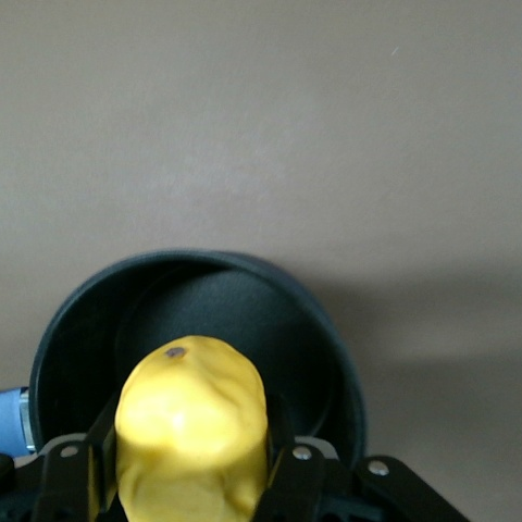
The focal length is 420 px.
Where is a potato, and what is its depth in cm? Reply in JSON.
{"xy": [193, 420], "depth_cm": 11.9}
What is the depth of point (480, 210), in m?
0.250
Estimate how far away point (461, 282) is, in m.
0.255
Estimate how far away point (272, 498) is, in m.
0.091
